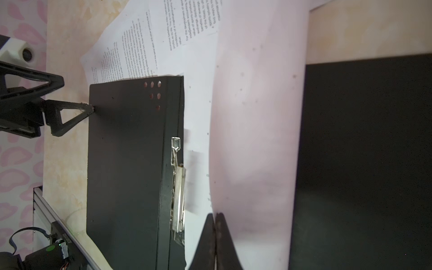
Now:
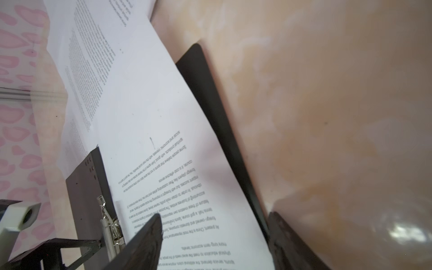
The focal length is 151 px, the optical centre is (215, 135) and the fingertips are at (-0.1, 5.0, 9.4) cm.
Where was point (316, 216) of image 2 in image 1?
out of view
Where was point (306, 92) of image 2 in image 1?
out of view
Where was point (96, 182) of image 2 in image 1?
[158, 114]
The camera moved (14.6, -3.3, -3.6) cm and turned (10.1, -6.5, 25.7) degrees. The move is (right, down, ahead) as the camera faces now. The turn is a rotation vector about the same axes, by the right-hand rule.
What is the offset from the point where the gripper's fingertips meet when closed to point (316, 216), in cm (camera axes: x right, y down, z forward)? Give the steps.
In image 1: out of view, so can't triangulate
Estimated depth ≈ 8.1 cm
Right of the camera ≈ 5.4 cm
Down from the camera ≈ 4.1 cm
Offset = (right, down, depth) − fingertips = (5.4, 4.1, 8.1) − (-0.1, 5.0, 9.4) = (5.5, -0.9, -1.3) cm
Is that point where the fingertips would close? no
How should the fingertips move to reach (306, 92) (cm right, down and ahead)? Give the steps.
In image 1: out of view, so can't triangulate
Estimated depth ≈ 7.8 cm
Right of the camera ≈ 4.8 cm
Down from the camera ≈ -2.1 cm
Offset = (right, down, depth) − fingertips = (4.8, -2.1, 7.8) − (-0.1, 5.0, 9.4) = (4.9, -7.1, -1.6) cm
Is that point where the fingertips would close? no
